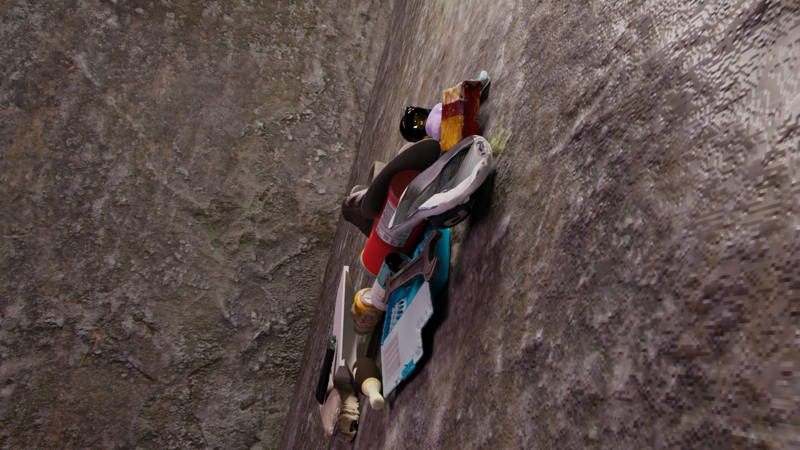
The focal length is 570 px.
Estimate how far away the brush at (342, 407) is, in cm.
118.6
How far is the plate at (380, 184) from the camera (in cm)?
97.7
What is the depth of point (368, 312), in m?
1.104
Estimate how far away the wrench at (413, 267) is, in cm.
81.6
